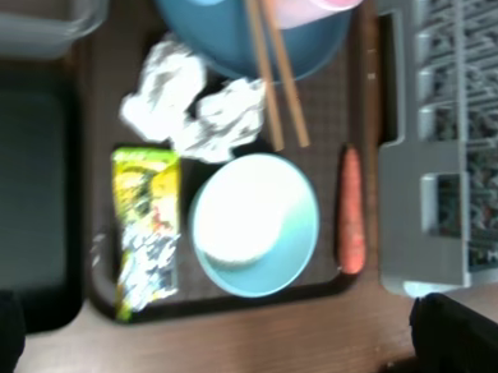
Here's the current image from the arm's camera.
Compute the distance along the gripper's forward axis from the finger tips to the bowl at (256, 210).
26.3 centimetres
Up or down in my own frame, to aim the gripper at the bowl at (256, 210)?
down
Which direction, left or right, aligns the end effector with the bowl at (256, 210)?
right
